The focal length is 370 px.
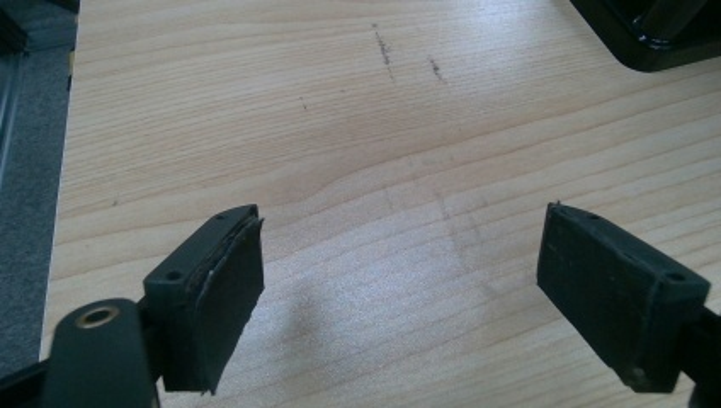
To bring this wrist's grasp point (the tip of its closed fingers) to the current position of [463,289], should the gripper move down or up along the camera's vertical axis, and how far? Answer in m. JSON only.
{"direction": "down", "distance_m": 0.022}

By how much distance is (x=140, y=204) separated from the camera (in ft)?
0.48

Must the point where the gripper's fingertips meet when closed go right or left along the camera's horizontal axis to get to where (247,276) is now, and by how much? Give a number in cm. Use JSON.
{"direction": "left", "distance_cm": 3.6}

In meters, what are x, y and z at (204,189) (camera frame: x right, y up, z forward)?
(-0.063, 0.006, 0.149)

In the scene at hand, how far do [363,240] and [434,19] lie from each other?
125mm

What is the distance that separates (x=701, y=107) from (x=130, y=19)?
0.28 metres

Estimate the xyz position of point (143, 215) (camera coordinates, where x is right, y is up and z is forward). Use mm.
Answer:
(-86, -4, 145)

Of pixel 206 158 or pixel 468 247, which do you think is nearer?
pixel 468 247

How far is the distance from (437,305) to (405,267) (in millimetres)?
17

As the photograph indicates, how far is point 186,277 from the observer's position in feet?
0.21

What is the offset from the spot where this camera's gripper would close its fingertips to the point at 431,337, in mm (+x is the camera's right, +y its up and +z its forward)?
(14, -36, 8)

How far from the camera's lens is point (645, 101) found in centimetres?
16.1

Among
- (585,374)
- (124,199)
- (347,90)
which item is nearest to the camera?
(585,374)

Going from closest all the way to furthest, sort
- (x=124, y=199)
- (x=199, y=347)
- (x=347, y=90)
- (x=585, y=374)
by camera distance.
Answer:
(x=199, y=347) < (x=585, y=374) < (x=124, y=199) < (x=347, y=90)

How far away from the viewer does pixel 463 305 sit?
0.12 metres

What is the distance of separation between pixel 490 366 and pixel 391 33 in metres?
0.16

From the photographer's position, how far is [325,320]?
12.5 cm

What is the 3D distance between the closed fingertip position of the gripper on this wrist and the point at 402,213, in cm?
2.9

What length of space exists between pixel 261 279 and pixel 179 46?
0.15 metres

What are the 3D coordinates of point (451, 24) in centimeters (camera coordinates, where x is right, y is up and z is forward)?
(4.6, 9.1, 18.6)

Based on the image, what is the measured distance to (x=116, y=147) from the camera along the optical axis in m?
0.16

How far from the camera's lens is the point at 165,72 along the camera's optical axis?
0.586 feet

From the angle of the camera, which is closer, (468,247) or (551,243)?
(551,243)

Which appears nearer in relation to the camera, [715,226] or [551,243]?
[551,243]

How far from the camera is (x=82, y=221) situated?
0.14 meters

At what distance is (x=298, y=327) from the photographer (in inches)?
4.89
